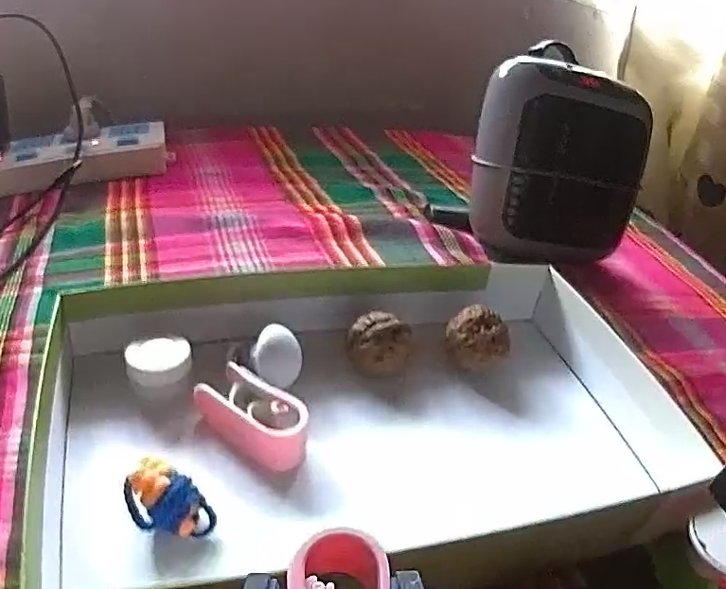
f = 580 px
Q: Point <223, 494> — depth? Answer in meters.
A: 0.189 meters
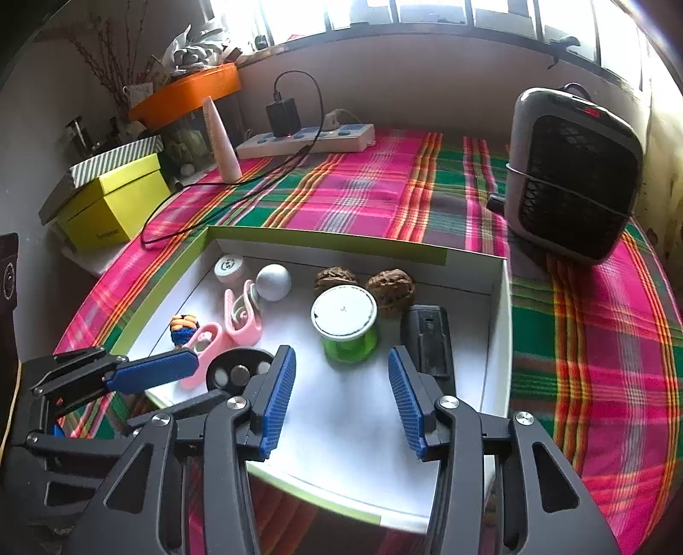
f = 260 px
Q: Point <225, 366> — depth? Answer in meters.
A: 0.132 meters
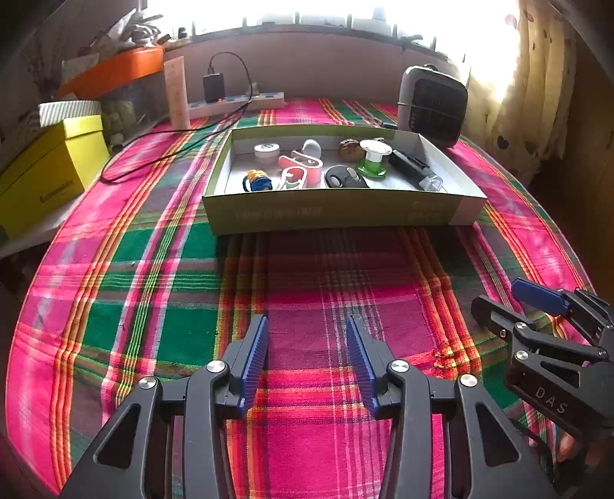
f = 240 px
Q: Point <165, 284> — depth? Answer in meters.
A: 0.142 meters
